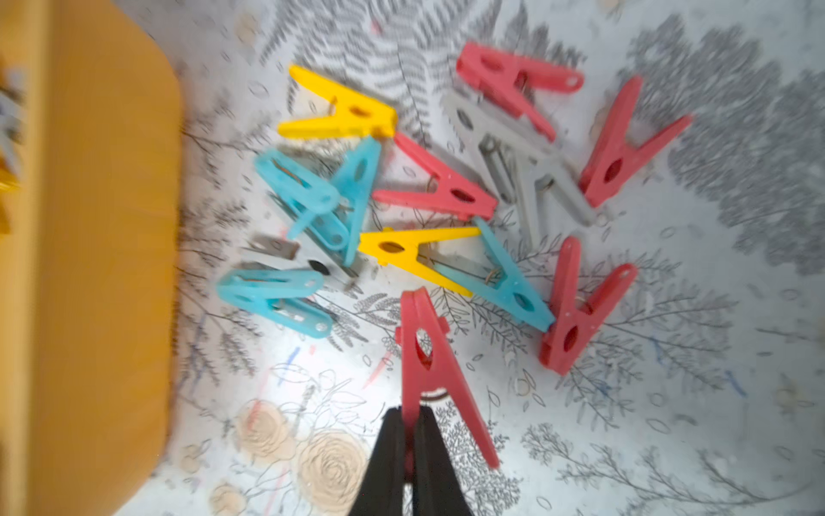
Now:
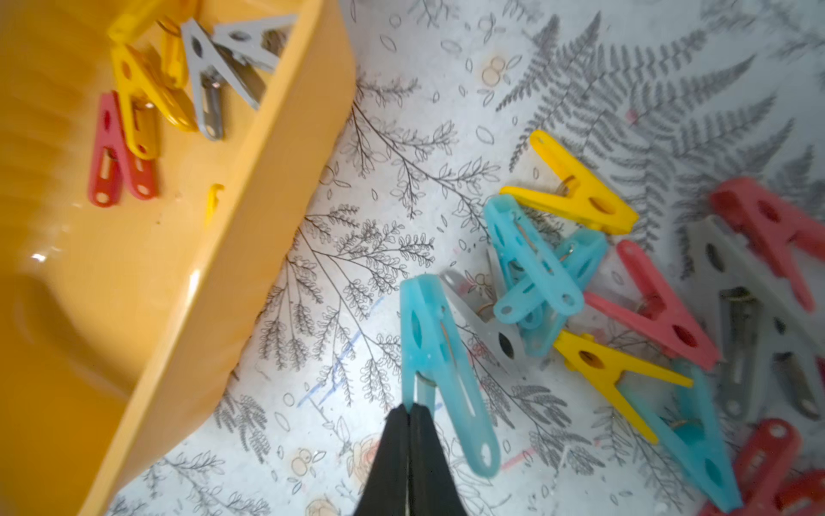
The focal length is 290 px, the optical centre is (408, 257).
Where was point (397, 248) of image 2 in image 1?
[214, 221]
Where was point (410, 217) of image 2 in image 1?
[216, 188]
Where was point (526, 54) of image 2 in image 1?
[270, 4]
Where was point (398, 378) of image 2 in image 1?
[252, 340]
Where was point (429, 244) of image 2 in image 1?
[241, 206]
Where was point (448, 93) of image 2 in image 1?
[214, 64]
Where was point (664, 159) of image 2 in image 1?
[413, 54]
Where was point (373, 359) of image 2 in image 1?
[224, 333]
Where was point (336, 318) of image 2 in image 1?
[179, 309]
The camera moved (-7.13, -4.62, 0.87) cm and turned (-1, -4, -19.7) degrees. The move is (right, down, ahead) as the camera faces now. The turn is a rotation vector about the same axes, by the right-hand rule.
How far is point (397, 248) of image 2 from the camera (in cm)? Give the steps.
Match in image 1: (214, 221)
Lens distortion: small
Without the rotation = (214, 221) rotated by (1, 4, 19.7) degrees = (264, 160)
Disparity in x = 264 - 397 = -133 px
Pixels from centre = 264 - 408 = -144 px
Depth = (focal length × move right - pixels from centre × move ahead) / disparity = (290 × (-7.13) - (-144) × 0.87) / (-133) = (-2067.7 - (-125.28)) / (-133) = -1942.42 / (-133) = 14.6 cm
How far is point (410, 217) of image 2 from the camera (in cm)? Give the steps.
Match in image 1: (216, 188)
Lens distortion: small
Without the rotation = (216, 188) rotated by (1, 4, 19.7) degrees = (276, 130)
Disparity in x = 276 - 410 = -134 px
Pixels from centre = 276 - 408 = -132 px
Depth = (focal length × move right - pixels from centre × move ahead) / disparity = (290 × (-7.13) - (-132) × 0.87) / (-134) = (-2067.7 - (-114.84)) / (-134) = -1952.86 / (-134) = 14.6 cm
